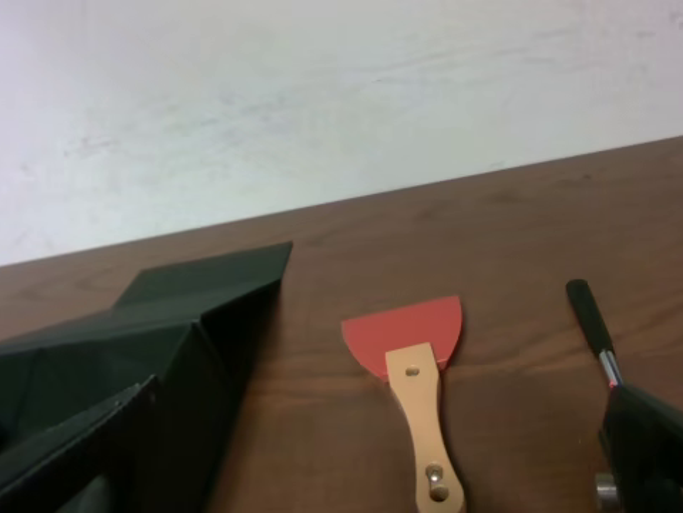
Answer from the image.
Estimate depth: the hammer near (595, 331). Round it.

31 centimetres

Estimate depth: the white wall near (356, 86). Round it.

54 centimetres

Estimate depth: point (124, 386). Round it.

34 centimetres

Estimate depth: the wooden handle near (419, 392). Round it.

30 centimetres

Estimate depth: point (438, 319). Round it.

36 centimetres

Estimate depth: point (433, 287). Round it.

41 centimetres

